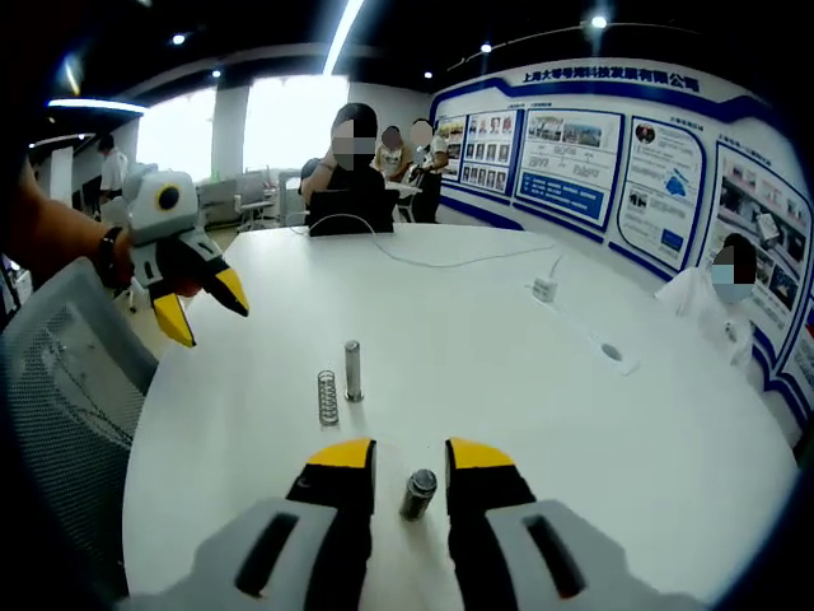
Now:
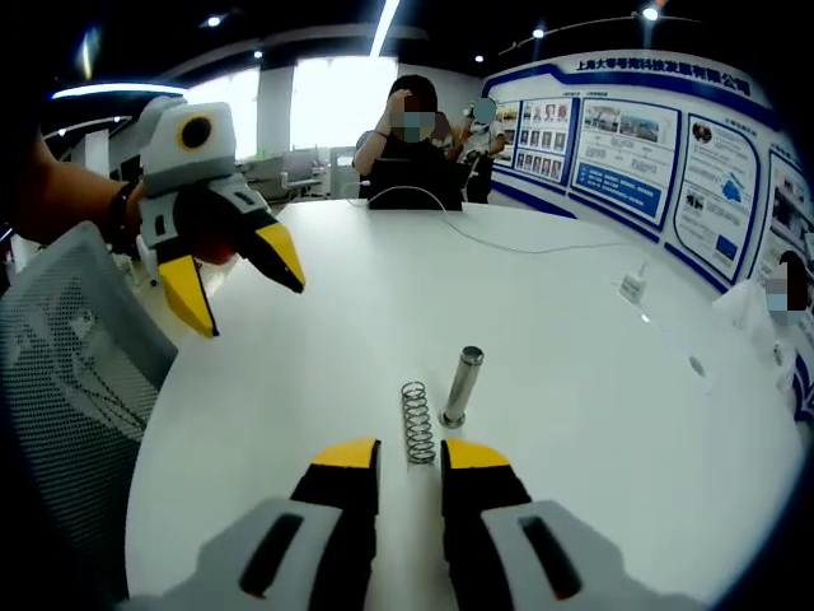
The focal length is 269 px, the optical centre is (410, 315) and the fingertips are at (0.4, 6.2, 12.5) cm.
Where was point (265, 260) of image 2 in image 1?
[222, 295]
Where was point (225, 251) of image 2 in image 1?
[195, 288]
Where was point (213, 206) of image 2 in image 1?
[183, 254]
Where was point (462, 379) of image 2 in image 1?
[350, 366]
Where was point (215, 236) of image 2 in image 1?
[187, 278]
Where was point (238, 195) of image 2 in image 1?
[201, 245]
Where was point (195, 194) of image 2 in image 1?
[169, 244]
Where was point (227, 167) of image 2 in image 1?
[191, 222]
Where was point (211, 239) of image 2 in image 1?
[185, 280]
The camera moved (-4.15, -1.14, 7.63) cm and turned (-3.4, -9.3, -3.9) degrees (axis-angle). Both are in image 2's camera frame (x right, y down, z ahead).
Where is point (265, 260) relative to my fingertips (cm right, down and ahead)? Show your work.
Same point in image 1: (222, 295)
Lens distortion: too large to triangulate
Depth: about 13.4 cm
Right of the camera: about -8.2 cm
Down from the camera: about -3.1 cm
Offset = (right, down, depth) - fingertips = (-8.2, -3.1, 13.4) - (0.4, 6.2, 12.5) = (-8.6, -9.3, 0.9) cm
If I closed now, would that point be between the fingertips? no
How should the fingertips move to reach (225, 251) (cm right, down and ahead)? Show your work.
Same point in image 1: (195, 288)
Lens distortion: too large to triangulate
Depth: about 16.6 cm
Right of the camera: about -14.2 cm
Down from the camera: about -4.9 cm
Offset = (right, down, depth) - fingertips = (-14.2, -4.9, 16.6) - (0.4, 6.2, 12.5) = (-14.6, -11.1, 4.1) cm
If I closed now, would that point be between the fingertips? no
